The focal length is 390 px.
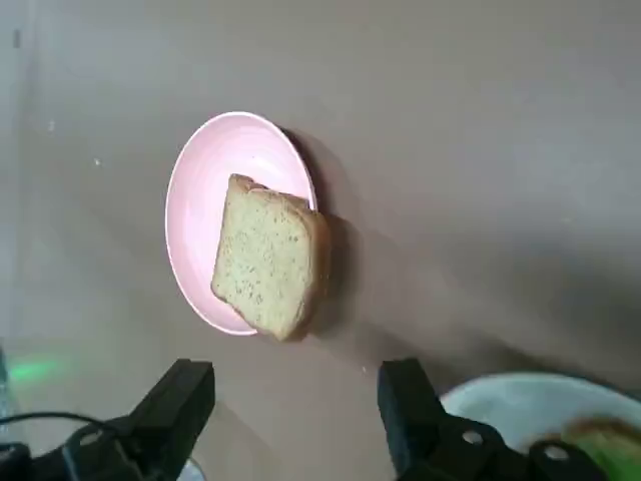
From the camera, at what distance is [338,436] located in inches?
12.72

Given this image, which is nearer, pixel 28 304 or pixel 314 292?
pixel 314 292

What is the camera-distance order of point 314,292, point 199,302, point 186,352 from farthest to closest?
point 186,352 > point 199,302 > point 314,292

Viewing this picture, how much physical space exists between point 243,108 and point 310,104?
82 millimetres

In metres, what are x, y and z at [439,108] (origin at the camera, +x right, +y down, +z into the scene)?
(0.078, -0.092, 0.262)

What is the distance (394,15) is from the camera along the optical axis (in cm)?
27.8

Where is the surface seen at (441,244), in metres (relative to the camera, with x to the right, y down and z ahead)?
(0.080, -0.001, 0.265)

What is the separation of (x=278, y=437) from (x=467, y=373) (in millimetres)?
199

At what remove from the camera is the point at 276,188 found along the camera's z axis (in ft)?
1.125

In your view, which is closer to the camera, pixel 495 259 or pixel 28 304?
pixel 495 259

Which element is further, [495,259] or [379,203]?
[379,203]

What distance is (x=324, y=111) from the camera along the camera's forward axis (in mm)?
317

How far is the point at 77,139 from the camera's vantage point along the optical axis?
0.590 m

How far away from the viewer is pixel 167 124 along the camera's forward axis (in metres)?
0.448

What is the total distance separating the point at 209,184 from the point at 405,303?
0.230m

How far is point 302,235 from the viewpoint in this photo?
10.58 inches

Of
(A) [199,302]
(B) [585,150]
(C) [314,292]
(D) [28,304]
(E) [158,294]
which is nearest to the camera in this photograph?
(B) [585,150]

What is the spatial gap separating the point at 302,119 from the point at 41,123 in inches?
23.36

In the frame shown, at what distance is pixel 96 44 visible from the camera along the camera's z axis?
1.772 ft

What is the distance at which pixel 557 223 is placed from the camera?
224 mm

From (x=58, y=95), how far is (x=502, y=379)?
739 mm

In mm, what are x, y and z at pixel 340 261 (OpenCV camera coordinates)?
(13, 13, 314)

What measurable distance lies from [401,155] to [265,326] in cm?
16.1
